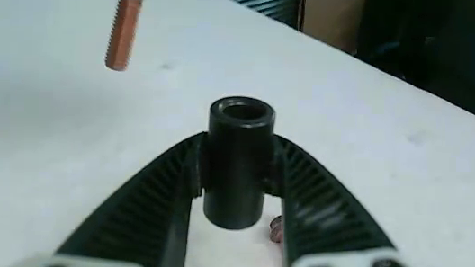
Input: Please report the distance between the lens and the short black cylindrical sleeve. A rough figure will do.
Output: 0.12 m
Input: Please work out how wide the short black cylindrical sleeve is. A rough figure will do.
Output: 0.02 m
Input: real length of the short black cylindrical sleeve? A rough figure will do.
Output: 0.04 m
